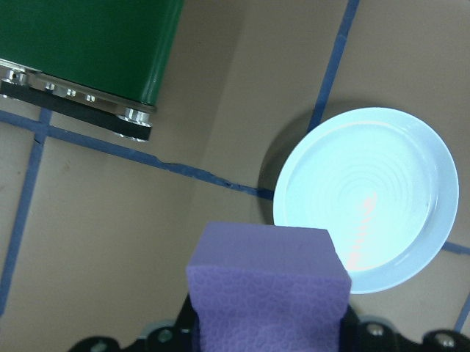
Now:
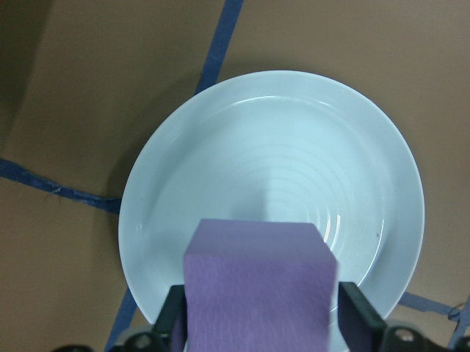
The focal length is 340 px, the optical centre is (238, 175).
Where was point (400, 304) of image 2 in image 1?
[442, 249]
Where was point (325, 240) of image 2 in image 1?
[393, 209]
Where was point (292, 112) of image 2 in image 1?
[371, 130]
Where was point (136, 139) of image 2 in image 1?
[275, 153]
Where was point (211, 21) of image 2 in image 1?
[319, 77]
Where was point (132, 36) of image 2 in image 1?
[272, 91]
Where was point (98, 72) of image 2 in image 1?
[253, 114]
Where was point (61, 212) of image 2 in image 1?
[232, 198]
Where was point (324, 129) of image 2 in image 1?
[391, 139]
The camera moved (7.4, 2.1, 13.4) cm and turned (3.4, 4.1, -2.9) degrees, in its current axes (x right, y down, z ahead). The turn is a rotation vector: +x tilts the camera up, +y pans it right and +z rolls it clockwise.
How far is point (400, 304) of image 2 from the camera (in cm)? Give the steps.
Match in image 1: (442, 249)
Lens distortion: small
Corrected for the turn = (442, 249) rotated by (-3.4, -4.1, 2.9) degrees = (409, 277)
Parallax in y = 277 - 304 = -27 px
Pixels from centre = 277 - 175 = 102 px
Depth = (focal length · move down - pixels from centre · move ahead) / parallax = (340 · 2.1 - 102 · 13.4) / (-27) = (714 - 1366.8) / (-27) = -652.8 / (-27) = 24.2 cm
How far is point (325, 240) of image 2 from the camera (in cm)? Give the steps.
Match in image 1: (393, 209)
Lens distortion: small
Corrected for the turn = (393, 209) rotated by (-3.4, -4.1, 2.9) degrees = (363, 235)
Parallax in x = 363 - 325 = 38 px
Pixels from centre = 363 - 238 = 125 px
Depth = (focal length · move right - pixels from centre · move ahead) / parallax = (340 · 7.4 - 125 · 13.4) / 38 = (2516 - 1675) / 38 = 841 / 38 = 22.1 cm
